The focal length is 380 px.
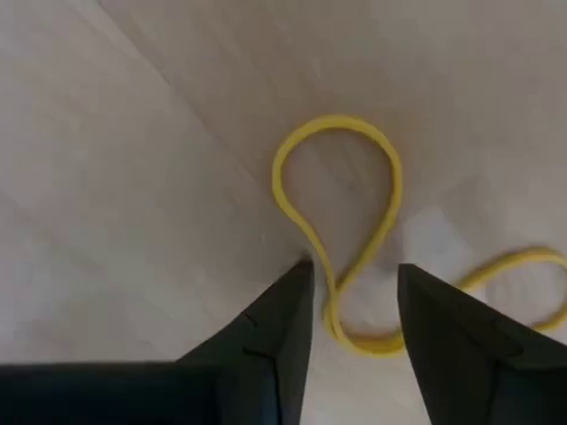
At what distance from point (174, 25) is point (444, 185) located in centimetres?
6.6

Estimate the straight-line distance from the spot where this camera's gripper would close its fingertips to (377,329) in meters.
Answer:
0.018

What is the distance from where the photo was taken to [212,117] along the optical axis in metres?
0.078

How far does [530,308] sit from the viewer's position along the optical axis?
111 mm

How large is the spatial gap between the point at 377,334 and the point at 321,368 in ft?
0.070

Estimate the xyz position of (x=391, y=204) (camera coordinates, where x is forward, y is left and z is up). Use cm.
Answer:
(8.9, -2.6, 0.2)

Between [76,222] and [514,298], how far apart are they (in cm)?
11.8

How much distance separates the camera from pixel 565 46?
0.073 meters

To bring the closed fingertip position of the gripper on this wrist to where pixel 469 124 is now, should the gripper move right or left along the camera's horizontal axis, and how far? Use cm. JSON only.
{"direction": "right", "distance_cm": 2.0}

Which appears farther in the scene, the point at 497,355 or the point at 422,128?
the point at 422,128

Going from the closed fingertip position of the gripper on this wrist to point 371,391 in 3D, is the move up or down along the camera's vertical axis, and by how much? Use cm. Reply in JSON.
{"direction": "down", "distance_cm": 4.1}

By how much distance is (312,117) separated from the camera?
79 millimetres

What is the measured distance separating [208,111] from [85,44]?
23 mm

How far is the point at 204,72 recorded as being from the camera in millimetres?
74

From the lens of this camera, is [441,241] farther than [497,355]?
Yes

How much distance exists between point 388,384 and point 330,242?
63 millimetres

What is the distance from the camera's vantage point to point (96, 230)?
9.0 centimetres

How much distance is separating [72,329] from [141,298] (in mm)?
22

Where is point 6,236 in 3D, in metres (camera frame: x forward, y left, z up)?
(0.090, 0.061, -0.005)

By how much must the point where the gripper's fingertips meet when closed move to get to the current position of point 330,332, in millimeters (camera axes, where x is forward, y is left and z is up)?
(2, 7, -16)

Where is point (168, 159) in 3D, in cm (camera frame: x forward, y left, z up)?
(8.2, 2.4, 1.1)

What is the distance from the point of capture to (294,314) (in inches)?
3.07

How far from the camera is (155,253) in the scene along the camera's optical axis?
0.308ft

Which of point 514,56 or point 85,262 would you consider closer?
point 514,56

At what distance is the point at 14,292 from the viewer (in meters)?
0.098
